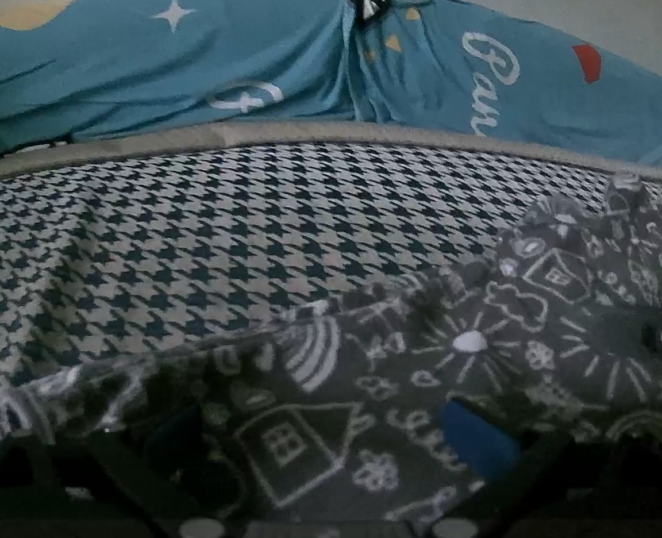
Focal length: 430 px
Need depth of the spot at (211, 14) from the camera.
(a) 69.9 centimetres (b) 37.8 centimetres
b
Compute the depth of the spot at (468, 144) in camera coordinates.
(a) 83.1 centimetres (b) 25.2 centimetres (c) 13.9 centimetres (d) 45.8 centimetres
d
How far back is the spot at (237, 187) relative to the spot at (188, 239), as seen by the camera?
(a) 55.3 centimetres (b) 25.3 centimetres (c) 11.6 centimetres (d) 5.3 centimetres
d
